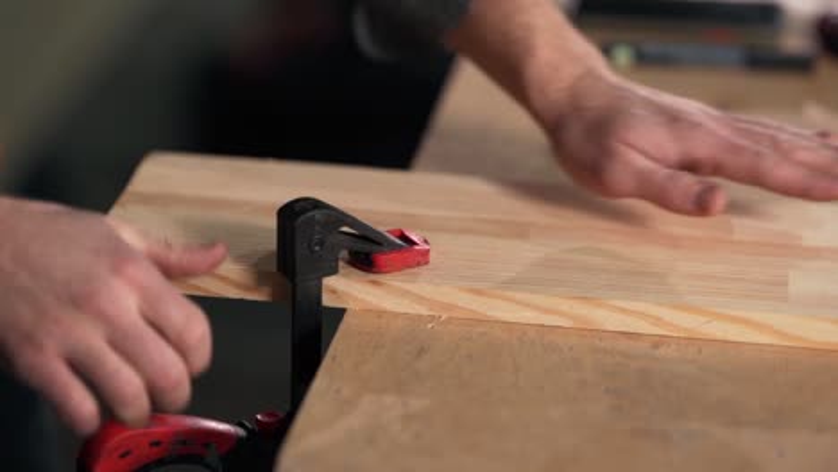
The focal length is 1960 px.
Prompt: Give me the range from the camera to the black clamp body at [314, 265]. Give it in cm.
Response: Somewhere near 99.1 cm.

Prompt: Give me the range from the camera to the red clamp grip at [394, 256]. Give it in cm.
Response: Somewhere near 101.4 cm.

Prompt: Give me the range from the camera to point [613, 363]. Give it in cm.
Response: Somewhere near 97.1 cm.

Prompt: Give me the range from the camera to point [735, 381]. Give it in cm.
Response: Somewhere near 95.8 cm.

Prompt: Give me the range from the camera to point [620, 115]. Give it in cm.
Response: Somewhere near 116.3 cm.

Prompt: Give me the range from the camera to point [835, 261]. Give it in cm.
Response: Somewhere near 105.6 cm.

